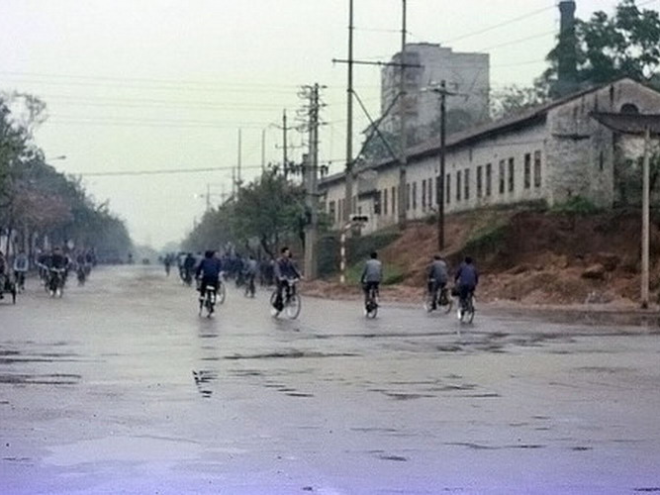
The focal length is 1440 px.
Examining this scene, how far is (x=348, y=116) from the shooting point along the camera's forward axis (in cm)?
6912

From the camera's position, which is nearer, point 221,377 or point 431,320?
point 221,377

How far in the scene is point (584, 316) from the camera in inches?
1672

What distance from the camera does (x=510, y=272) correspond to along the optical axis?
60.4m

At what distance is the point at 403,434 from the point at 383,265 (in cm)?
5799

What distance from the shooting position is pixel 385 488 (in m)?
10.1

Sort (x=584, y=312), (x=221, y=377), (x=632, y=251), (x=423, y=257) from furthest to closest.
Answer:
(x=423, y=257)
(x=632, y=251)
(x=584, y=312)
(x=221, y=377)

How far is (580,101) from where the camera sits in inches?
2586

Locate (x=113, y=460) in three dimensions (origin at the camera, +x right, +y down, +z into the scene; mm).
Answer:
(-1698, 1671, 11332)

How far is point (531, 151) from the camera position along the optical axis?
225 feet

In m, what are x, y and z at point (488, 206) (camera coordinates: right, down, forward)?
(8.22, -2.13, 74.91)

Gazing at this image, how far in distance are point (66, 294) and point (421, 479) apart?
158 feet

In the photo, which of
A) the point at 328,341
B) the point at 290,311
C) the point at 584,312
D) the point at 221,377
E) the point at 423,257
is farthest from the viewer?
the point at 423,257

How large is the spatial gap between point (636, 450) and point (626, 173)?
50980 mm

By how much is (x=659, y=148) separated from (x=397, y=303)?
15779 mm

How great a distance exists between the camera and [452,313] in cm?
4268

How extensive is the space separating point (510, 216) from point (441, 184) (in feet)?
21.1

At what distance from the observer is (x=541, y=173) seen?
67018mm

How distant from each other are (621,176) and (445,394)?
154ft

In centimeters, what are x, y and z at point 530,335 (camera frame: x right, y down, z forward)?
(436, 190, 3131)

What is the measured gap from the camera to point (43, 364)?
21.1 meters

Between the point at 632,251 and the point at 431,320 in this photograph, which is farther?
the point at 632,251
